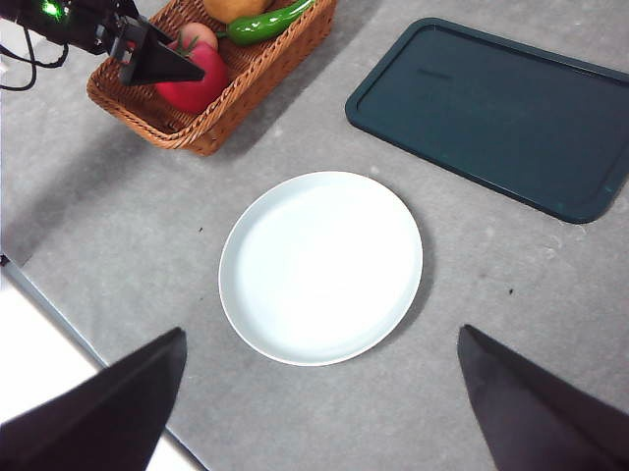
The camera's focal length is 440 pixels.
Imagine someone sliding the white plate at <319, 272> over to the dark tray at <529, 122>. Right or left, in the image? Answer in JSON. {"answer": "right"}
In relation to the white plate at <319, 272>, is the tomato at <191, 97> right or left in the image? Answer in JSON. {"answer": "left"}
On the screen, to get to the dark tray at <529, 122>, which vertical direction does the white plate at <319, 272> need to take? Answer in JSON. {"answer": "up"}
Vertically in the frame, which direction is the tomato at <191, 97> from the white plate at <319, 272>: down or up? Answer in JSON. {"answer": "up"}
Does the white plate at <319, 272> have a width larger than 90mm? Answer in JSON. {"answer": true}
